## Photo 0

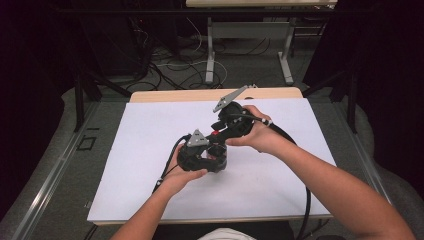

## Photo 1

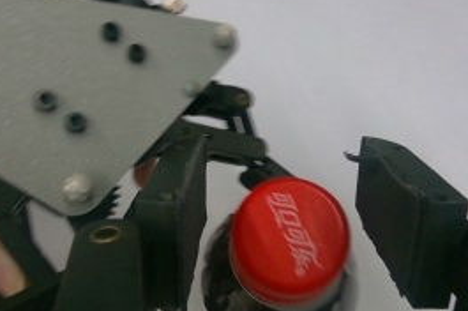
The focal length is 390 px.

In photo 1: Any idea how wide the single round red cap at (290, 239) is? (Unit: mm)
25mm

